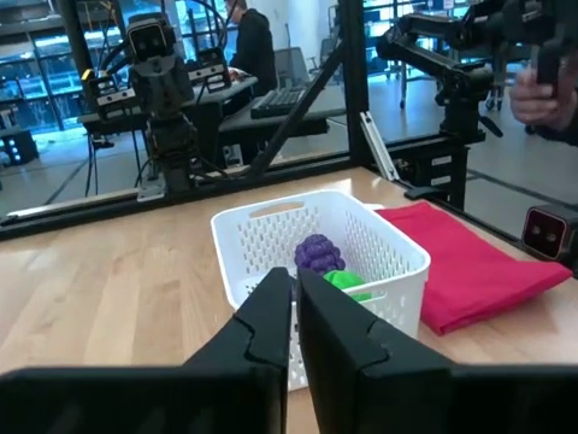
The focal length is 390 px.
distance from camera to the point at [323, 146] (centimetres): 98.7
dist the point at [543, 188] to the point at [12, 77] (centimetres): 499.1
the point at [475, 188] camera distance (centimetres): 274.2
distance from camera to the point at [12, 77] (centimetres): 398.2
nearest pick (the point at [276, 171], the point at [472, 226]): point at [472, 226]
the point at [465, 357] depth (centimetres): 30.8
